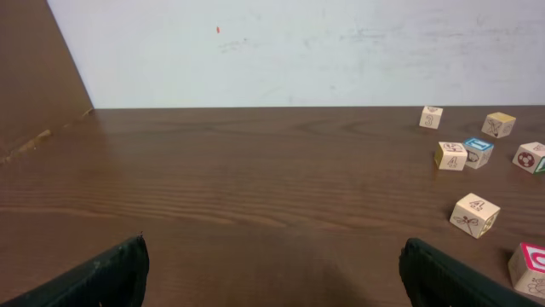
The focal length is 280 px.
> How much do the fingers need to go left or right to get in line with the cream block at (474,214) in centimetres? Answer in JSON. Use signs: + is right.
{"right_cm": 21}
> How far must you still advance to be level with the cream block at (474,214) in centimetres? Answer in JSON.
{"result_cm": 16}
